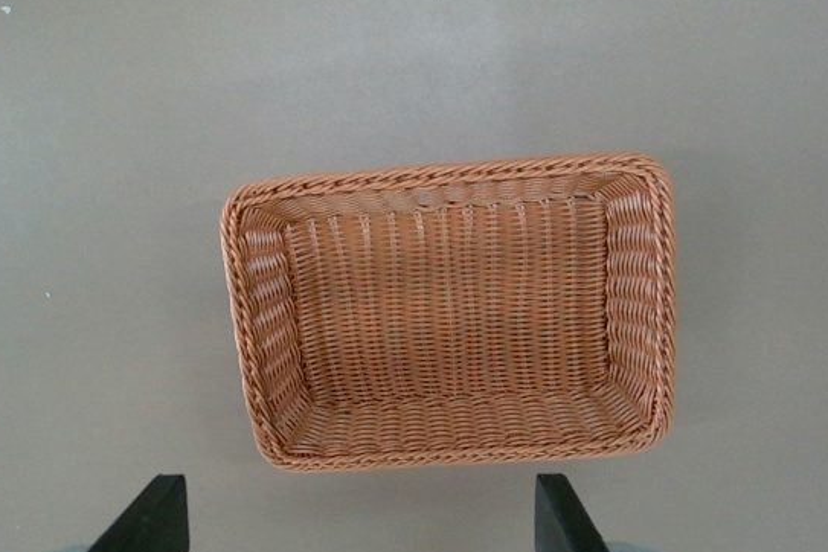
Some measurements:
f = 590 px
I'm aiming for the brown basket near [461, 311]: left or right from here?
Right.
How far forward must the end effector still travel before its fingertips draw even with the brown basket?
34.5 centimeters.
